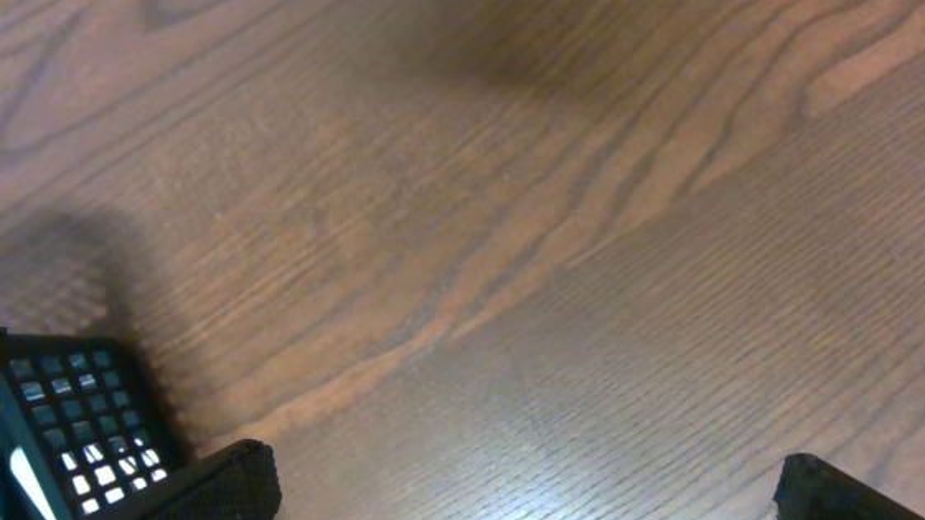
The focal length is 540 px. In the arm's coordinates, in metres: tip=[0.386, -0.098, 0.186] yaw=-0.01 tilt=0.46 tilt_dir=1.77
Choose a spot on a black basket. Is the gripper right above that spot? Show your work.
Black basket: at (86, 426)
Going straight down, the gripper lands at: (561, 366)
Gap right in the picture ≈ -0.231 m
Gap up in the picture ≈ -0.028 m
Picture right, in the arm's axes = (cos(yaw), sin(yaw)) = (cos(-0.01), sin(-0.01)) = (1.000, -0.010)
Picture up, in the arm's axes = (-sin(yaw), cos(yaw)) = (0.010, 1.000)
Move = gap right · picture right + gap up · picture up = -0.231 · (1.000, -0.010) + (-0.028) · (0.010, 1.000) = (-0.231, -0.026) m
Target = tip + move = (0.386, -0.098) + (-0.231, -0.026) = (0.155, -0.124) m
Length of the move = √((-0.231)² + (-0.026)²) = 0.232 m
Lined up (within 0.02 m)? 0.232 ≥ 0.02, so no
